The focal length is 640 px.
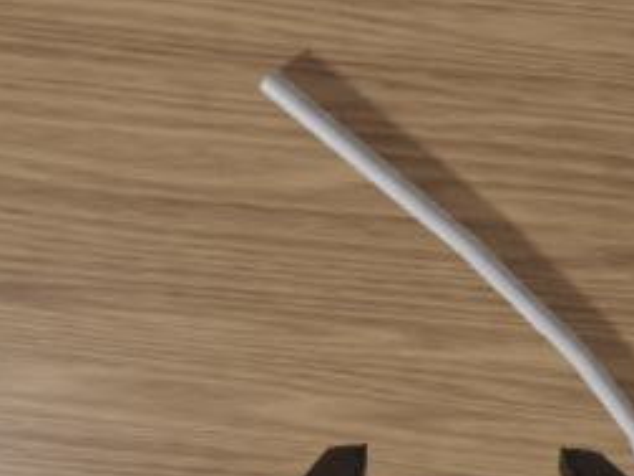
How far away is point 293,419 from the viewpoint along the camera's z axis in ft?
0.61

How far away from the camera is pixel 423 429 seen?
0.592 feet

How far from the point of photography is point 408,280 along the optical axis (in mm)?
174

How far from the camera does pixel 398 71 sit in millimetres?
166

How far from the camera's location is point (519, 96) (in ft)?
0.53

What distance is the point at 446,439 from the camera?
0.590 ft
